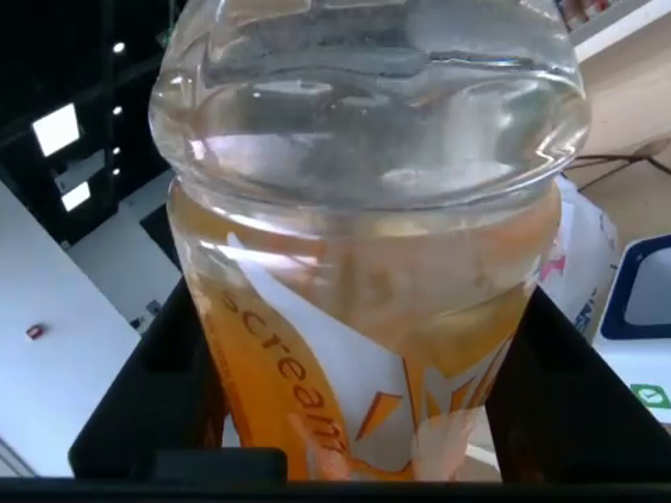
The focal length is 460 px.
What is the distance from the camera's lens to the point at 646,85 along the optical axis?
0.60 meters

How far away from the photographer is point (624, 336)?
262 mm

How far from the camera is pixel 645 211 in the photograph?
49.8cm

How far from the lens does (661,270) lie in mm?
278

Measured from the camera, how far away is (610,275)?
39.2cm

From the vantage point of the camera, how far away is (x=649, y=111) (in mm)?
620

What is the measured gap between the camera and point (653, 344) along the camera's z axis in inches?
9.66

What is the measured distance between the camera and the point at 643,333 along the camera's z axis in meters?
0.26
